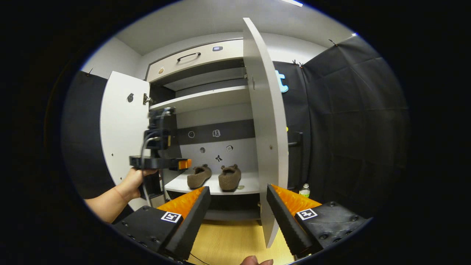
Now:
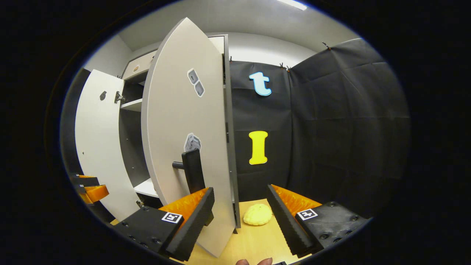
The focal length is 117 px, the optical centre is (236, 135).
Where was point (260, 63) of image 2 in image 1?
[274, 61]
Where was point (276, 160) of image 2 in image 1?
[298, 153]
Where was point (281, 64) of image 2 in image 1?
[294, 61]
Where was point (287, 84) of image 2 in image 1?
[302, 81]
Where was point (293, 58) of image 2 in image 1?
[305, 54]
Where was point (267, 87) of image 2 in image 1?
[284, 83]
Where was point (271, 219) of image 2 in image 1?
hidden
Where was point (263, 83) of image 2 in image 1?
[280, 80]
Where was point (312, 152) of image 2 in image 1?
[330, 144]
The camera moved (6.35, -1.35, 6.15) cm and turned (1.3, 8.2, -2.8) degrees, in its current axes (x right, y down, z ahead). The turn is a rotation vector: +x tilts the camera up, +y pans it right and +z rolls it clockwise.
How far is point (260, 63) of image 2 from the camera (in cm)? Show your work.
Same point in image 1: (274, 61)
Lens distortion: too large to triangulate
Estimated depth ≈ 105.0 cm
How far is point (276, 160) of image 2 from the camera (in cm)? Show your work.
Same point in image 1: (298, 153)
Lens distortion: too large to triangulate
Estimated depth ≈ 107.6 cm
